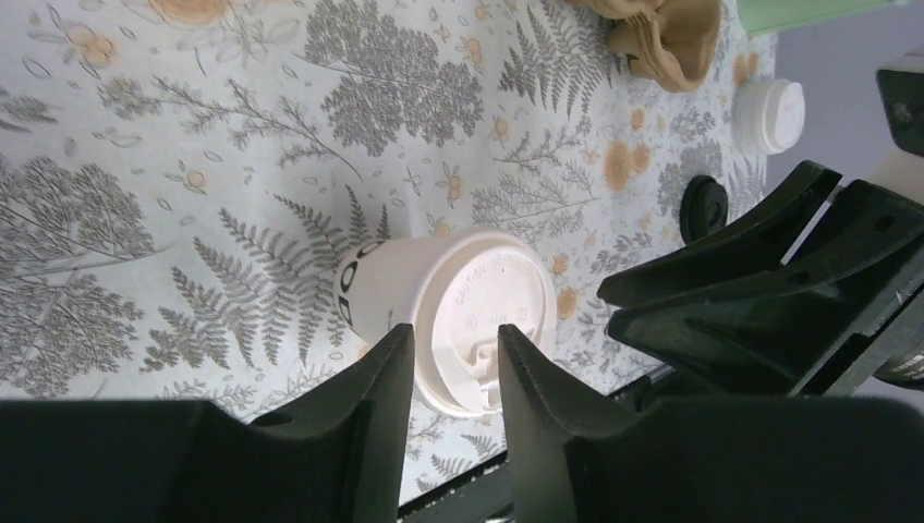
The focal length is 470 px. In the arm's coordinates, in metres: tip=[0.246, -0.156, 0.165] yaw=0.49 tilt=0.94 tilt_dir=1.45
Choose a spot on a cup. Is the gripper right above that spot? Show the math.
Cup: pixel (460, 283)
Going straight down, the gripper lands at: (291, 266)
Gap right in the image ≈ 0.031 m
Gap up in the image ≈ 0.004 m
Image right, in the arm's axes = (cos(yaw), sin(yaw)) = (cos(0.49), sin(0.49)) = (0.882, 0.471)
Image up, in the arm's axes = (-sin(yaw), cos(yaw)) = (-0.471, 0.882)
Move = gap right · image right + gap up · image up = 0.031 · (0.882, 0.471) + 0.004 · (-0.471, 0.882) = (0.025, 0.018) m
New position = tip + move = (0.246, -0.156) + (0.025, 0.018) = (0.271, -0.138) m
Distance to move = √(0.025² + 0.018²) = 0.031 m
Lined up (within 0.02 m)? 0.031 ≥ 0.02, so no
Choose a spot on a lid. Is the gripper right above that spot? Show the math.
Lid: pixel (495, 291)
Going straight down, the gripper lands at: (291, 266)
Gap right in the image ≈ 0.051 m
Gap up in the image ≈ -0.001 m
Image right, in the arm's axes = (cos(yaw), sin(yaw)) = (cos(0.49), sin(0.49)) = (0.882, 0.471)
Image up, in the arm's axes = (-sin(yaw), cos(yaw)) = (-0.471, 0.882)
Move = gap right · image right + gap up · image up = 0.051 · (0.882, 0.471) + (-0.001) · (-0.471, 0.882) = (0.045, 0.023) m
New position = tip + move = (0.246, -0.156) + (0.045, 0.023) = (0.291, -0.133) m
Distance to move = √(0.045² + 0.023²) = 0.051 m
Lined up (within 0.02 m)? 0.051 ≥ 0.02, so no
